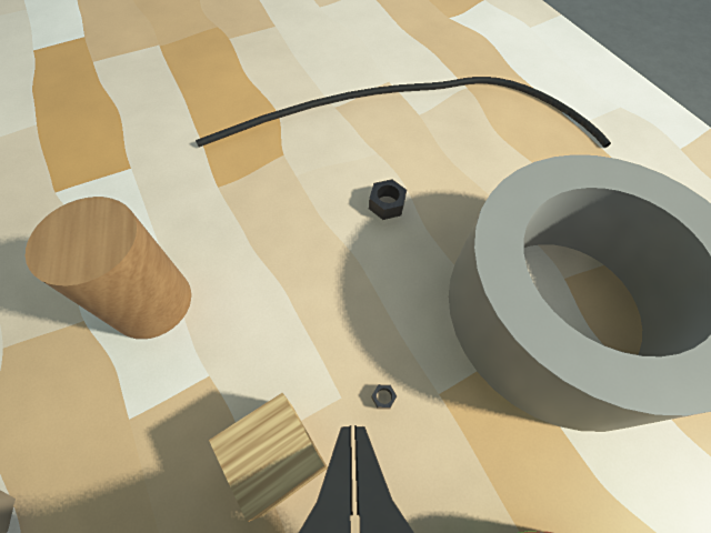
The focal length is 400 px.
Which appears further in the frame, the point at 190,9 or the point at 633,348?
the point at 190,9

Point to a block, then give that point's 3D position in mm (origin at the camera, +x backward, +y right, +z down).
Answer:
(267, 456), at (-140, -31, 67)

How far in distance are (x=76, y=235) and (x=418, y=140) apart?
7.56 inches

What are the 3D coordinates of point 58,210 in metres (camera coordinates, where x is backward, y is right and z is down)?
(-0.153, -0.114, -0.022)

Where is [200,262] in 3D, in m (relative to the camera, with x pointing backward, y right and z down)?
(-0.210, -0.082, -0.002)

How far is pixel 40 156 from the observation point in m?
0.244

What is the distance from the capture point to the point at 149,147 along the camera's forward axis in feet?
0.816

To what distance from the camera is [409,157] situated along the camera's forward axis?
248 millimetres

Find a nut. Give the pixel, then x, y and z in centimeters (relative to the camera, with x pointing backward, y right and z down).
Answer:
[389, 390], at (-17.6, 1.5, 5.5)

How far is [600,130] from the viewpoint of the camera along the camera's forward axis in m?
0.261

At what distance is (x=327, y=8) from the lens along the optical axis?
32.4 cm

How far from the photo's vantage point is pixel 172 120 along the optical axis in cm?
26.0

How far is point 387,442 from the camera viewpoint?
0.557 feet

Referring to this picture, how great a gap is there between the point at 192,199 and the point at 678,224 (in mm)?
240

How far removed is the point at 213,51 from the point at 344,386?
262mm

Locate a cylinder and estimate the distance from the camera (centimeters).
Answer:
[109,267], 14.2 centimeters

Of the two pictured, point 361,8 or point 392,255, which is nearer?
point 392,255

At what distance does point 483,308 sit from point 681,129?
22.4cm

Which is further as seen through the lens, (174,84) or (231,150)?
(174,84)

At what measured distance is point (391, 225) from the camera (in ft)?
0.732
